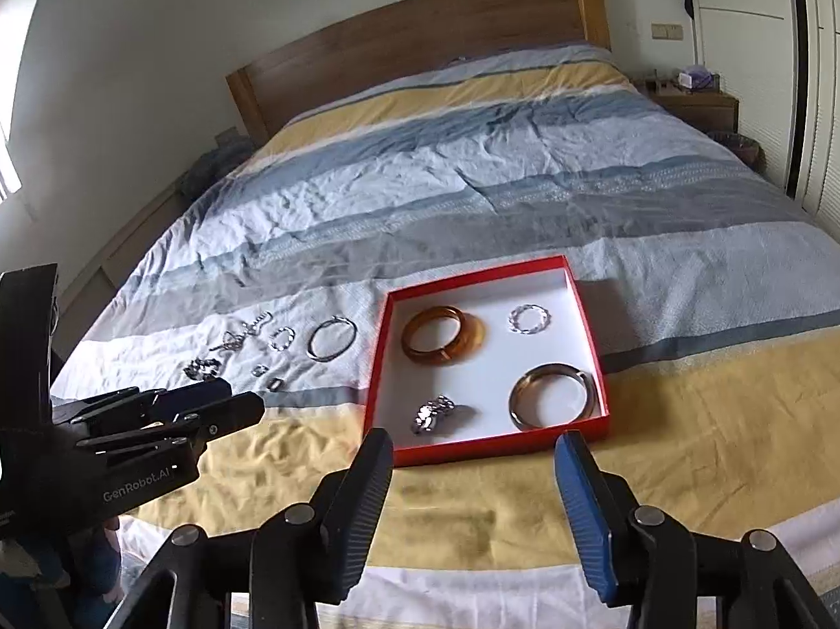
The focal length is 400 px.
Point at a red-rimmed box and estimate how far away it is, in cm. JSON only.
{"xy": [477, 382], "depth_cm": 38.4}
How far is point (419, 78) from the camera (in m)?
1.350
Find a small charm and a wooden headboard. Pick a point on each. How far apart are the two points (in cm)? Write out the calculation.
Small charm: at (427, 417), depth ≈ 35.9 cm
Wooden headboard: at (420, 34), depth ≈ 140.6 cm
Offset in the image plane ≈ 144.6 cm
Depth offset = 140.6 - 35.9 = 104.7 cm
Distance = √(offset in the image plane² + depth offset²) = √(144.6² + 104.7²) = 178.5 cm
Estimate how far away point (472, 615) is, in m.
0.226
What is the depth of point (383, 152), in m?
1.003
